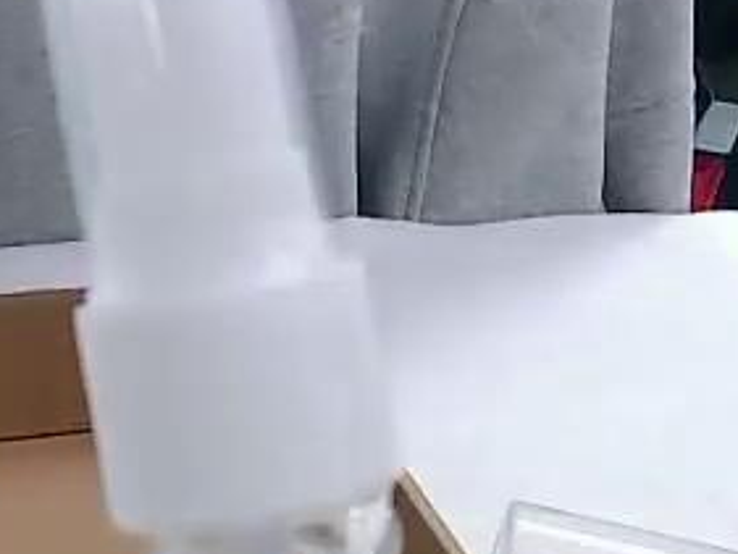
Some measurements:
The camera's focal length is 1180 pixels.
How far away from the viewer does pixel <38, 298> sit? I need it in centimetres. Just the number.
34.1
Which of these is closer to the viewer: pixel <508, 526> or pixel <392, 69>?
pixel <508, 526>
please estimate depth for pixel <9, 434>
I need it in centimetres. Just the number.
34.7
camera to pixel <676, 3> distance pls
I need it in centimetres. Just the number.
52.2
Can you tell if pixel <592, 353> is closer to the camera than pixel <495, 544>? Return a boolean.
False
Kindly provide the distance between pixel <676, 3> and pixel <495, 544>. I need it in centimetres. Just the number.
28.5
